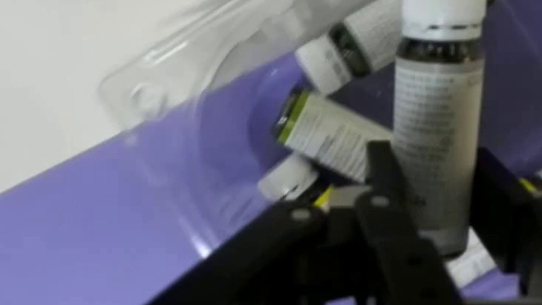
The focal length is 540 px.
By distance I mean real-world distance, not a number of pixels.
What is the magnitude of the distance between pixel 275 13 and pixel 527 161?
0.125 m

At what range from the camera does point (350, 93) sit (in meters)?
0.223

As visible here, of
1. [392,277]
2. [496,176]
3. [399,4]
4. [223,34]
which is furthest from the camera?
[223,34]

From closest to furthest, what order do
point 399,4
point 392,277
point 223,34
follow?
point 392,277
point 399,4
point 223,34

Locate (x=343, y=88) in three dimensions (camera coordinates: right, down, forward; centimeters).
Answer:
(3.0, -2.6, 22.0)

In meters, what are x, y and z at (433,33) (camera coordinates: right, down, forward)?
(0.043, -0.032, 0.141)

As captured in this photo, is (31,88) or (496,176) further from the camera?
(31,88)

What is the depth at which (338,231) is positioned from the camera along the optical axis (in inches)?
4.90

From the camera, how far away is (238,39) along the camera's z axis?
0.226 metres

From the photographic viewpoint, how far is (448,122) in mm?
144

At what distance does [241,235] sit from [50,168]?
5.89 inches

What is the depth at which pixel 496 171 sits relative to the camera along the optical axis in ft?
0.480

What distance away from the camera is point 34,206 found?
0.792 ft

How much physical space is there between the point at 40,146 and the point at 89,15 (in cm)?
5.8

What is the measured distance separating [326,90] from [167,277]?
4.14 inches

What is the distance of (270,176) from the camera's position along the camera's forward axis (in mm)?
219

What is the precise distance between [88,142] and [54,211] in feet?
0.107

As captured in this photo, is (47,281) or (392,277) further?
(47,281)

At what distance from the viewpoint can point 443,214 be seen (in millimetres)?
151

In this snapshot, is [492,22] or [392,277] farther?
[492,22]

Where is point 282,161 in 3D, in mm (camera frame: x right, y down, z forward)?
(5, 3, 221)

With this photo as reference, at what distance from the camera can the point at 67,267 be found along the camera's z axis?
0.244m
